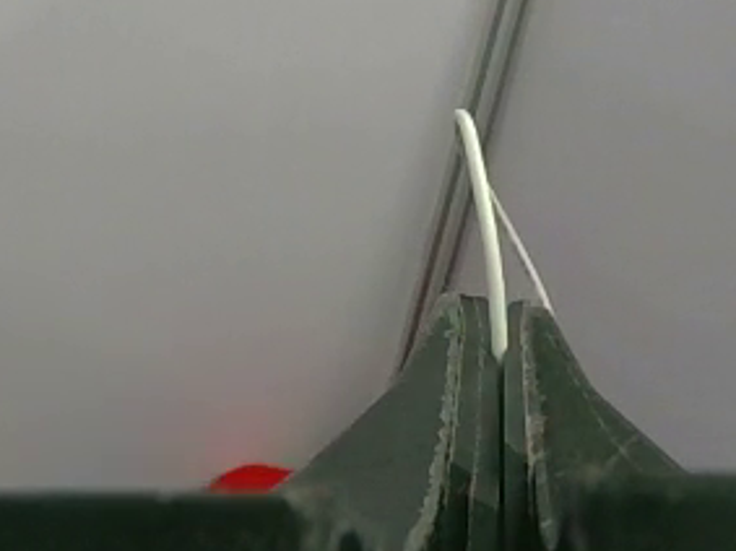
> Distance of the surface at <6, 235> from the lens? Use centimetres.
The surface at <6, 235> sits about 75.4 centimetres away.
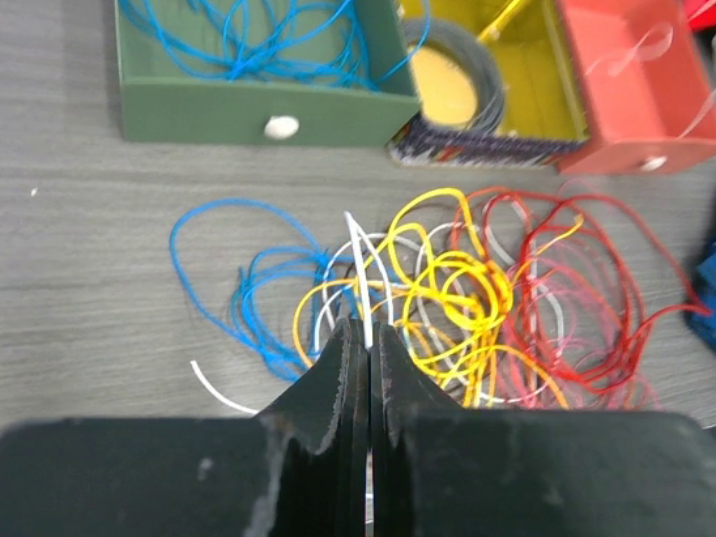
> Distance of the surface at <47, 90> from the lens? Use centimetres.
The surface at <47, 90> sits about 31.3 centimetres away.
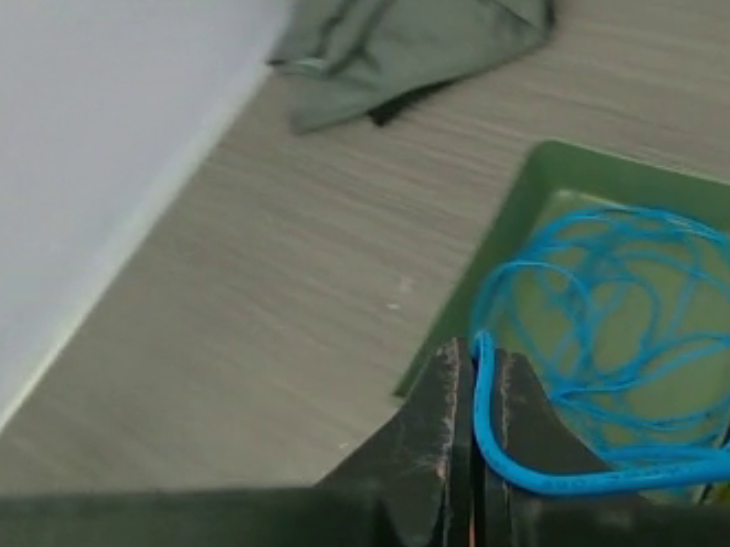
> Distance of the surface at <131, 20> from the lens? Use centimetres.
The surface at <131, 20> sits about 74.1 centimetres away.
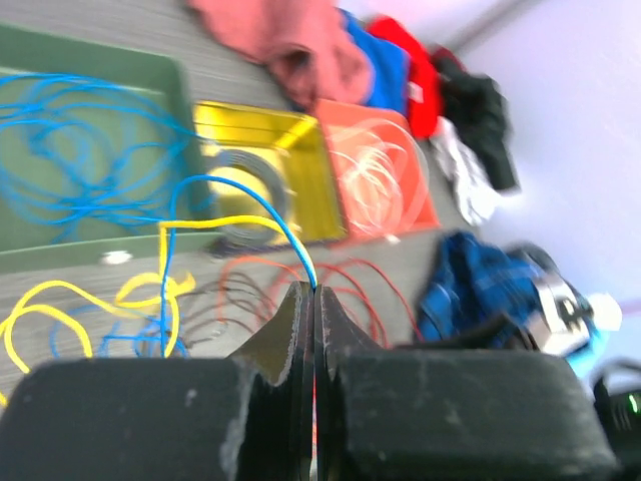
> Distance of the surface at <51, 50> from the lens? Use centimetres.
The surface at <51, 50> sits about 35.2 centimetres away.
